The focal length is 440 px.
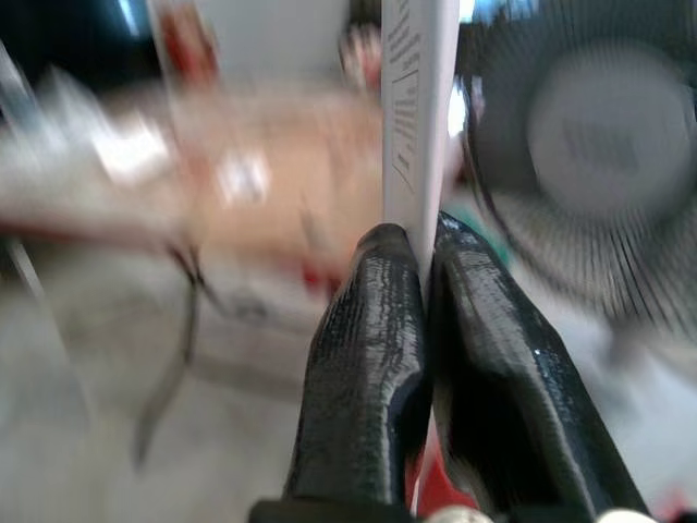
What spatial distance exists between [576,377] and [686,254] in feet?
0.844

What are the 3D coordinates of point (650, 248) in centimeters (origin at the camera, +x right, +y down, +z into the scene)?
(19.7, -0.6, 28.3)

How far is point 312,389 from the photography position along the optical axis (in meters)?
0.062

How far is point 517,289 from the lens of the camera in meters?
0.063

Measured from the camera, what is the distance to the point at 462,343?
0.060 metres

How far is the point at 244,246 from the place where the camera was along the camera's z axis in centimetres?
44.7

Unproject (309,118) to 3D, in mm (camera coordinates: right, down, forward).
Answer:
(-73, -279, 883)

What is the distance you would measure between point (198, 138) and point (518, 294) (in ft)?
2.604

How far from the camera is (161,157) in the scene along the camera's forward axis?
0.687 m

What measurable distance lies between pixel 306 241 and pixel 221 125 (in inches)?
19.25

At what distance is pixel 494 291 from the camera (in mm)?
62

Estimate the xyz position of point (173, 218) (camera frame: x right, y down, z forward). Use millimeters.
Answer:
(-196, -44, 501)

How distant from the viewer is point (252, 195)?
1.797 feet

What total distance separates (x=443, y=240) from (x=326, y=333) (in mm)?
26

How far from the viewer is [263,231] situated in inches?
18.50

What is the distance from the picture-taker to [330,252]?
43.4cm
